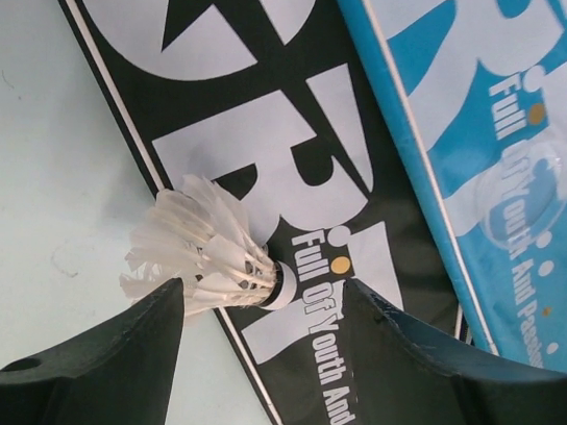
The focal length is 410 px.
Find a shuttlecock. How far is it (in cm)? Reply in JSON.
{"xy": [194, 239], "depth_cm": 18.1}
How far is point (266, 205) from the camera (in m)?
0.213
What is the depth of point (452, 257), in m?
0.241
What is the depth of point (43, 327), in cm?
21.9
